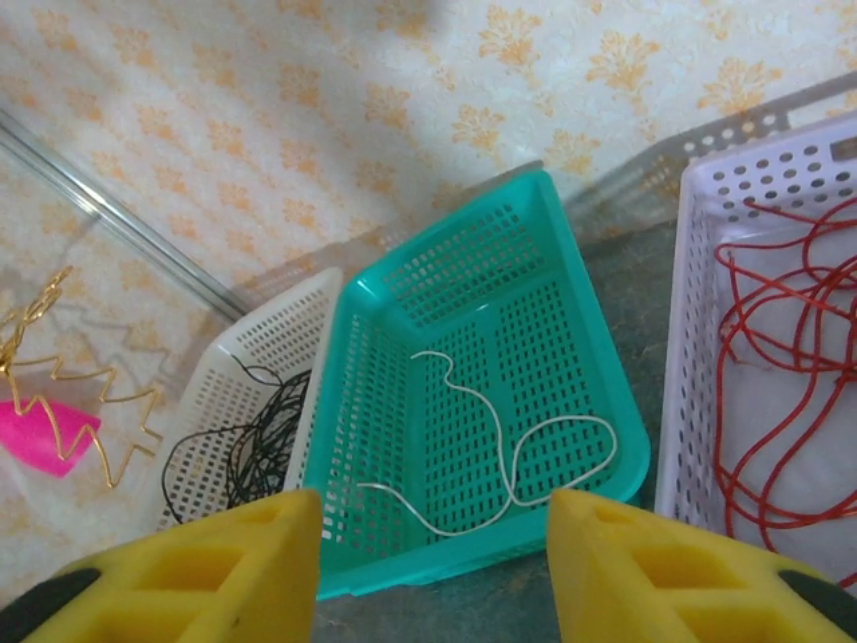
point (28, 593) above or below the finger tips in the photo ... below
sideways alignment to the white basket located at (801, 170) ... right 27.1 centimeters
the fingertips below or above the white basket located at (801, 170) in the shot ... below
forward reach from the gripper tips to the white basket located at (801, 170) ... 32.4 centimeters
